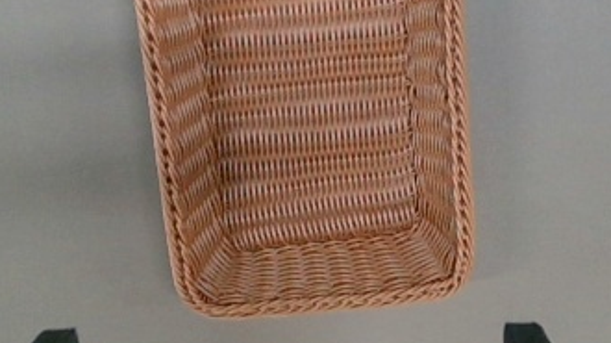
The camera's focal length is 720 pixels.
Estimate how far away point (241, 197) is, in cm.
62.2
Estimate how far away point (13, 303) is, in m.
0.652
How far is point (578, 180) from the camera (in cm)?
63.0
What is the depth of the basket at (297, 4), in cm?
55.1
